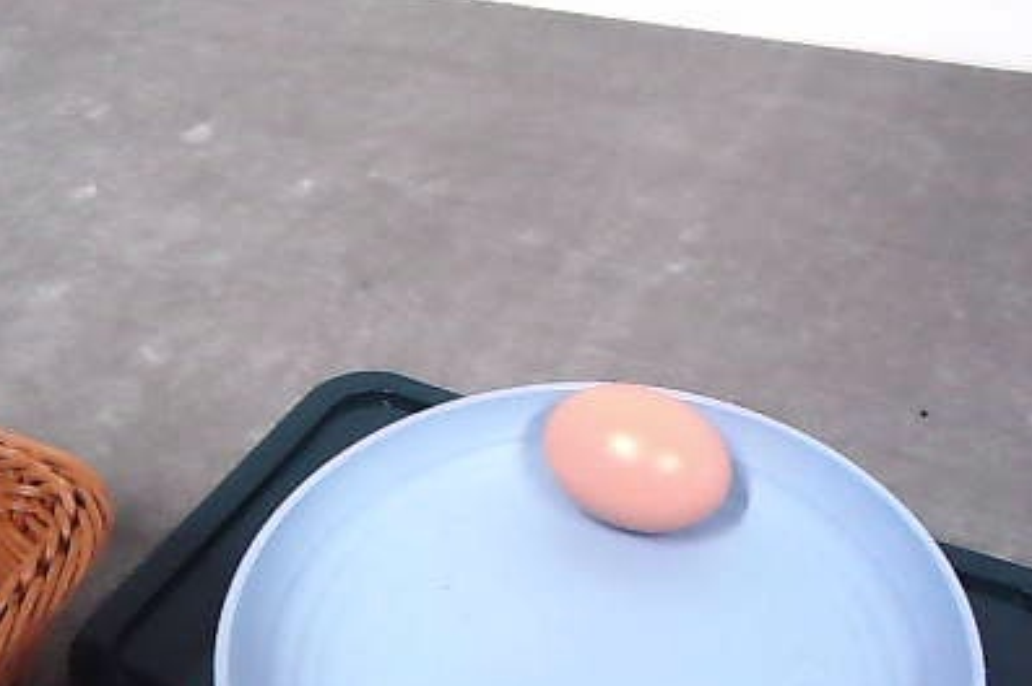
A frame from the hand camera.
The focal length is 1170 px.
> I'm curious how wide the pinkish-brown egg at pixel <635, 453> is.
0.056 m
